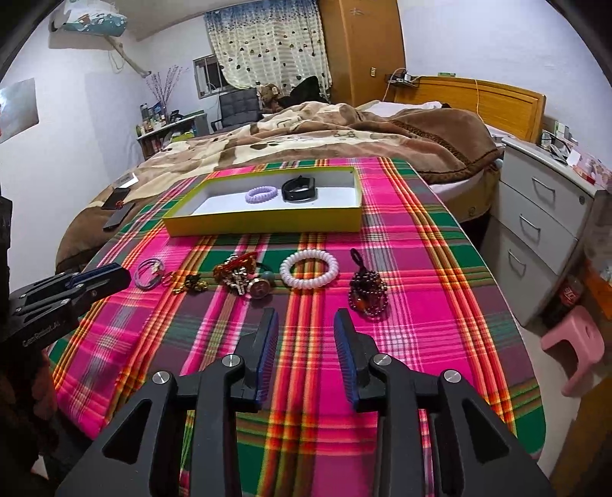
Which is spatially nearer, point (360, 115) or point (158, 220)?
point (158, 220)

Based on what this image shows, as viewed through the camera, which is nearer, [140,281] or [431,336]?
[431,336]

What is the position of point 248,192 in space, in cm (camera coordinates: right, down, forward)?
(-9.5, -10.8, 38.2)

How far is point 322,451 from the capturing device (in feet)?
0.342

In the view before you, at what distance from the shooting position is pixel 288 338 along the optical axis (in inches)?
6.87

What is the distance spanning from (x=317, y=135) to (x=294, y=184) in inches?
30.78

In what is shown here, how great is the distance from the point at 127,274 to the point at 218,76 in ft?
9.591

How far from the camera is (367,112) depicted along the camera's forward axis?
135.7cm

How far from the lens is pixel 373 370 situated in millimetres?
74

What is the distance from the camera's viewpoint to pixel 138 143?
186.8cm

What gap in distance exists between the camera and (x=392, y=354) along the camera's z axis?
6.00 inches

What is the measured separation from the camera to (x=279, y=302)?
0.669 feet

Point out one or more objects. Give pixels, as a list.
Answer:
- white coil bracelet [309,270]

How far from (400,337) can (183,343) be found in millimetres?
180

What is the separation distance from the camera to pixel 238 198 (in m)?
0.389

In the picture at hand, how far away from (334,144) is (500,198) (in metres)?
0.663

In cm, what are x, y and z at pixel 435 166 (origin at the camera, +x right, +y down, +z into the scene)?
(42.1, -29.0, 63.3)

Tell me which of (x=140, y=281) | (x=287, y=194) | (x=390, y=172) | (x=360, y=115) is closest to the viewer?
(x=140, y=281)
